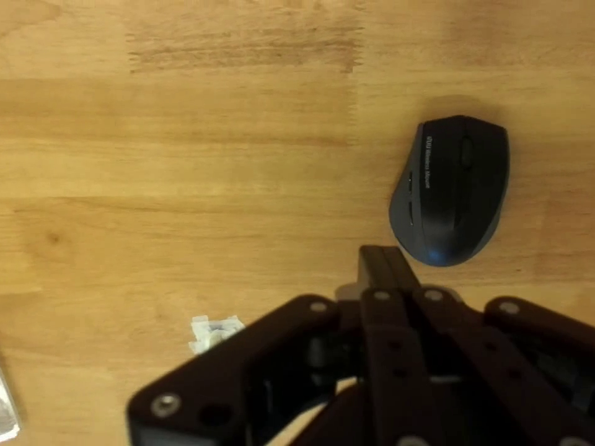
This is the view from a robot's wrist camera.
**Question:** Please give distance of the scroll wheel located at (466, 152) from pixel (350, 160). Round it.
**Answer:** 7 cm

**Question:** What distance separates the scroll wheel located at (466, 152) from the camera? Round it.
**Answer:** I'd say 27 cm.

**Question:** Tell me the distance between the camera and pixel (498, 293). Round it.
**Answer:** About 34 cm from the camera.

**Question:** depth of pixel (214, 388)
Round it.
**Answer:** About 9 cm from the camera.

**Question:** What is the direct line distance between pixel (214, 388) and pixel (490, 316)? Round it.
**Answer:** approx 7 cm

